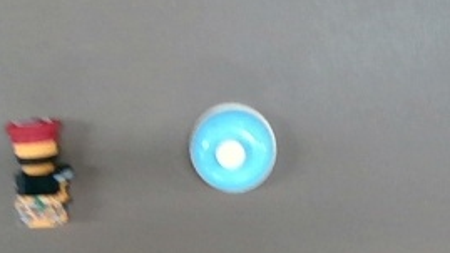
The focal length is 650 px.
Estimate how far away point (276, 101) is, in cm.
48.3
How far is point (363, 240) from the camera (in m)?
0.505
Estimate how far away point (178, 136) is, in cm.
48.9
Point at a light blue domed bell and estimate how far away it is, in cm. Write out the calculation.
Location: (231, 146)
Edges: (232, 104), (232, 191)
Apparent span = 191 − 104 = 87 px
Real span ≈ 6.2 cm
Depth = focal length × real span ÷ apparent span = 650 × 6.2 ÷ 87 = 46.3 cm
